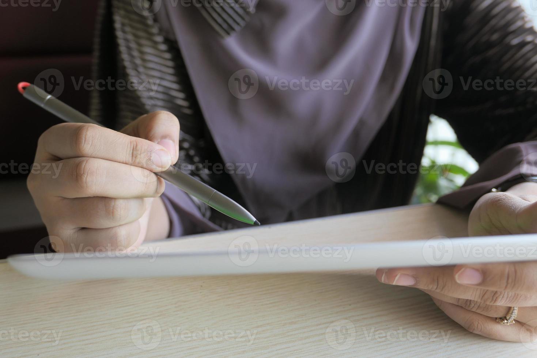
Could you check which is nearer to the camera, pixel (287, 0) or pixel (254, 307)?
pixel (254, 307)
Camera-to-stylus pen range (centimeters)?
26.2
How far does pixel (124, 163) lie from the point of view of this shot (centimeters)?
25.8
What's the range from the camera to pixel (133, 172) (centimeters)?
25.8
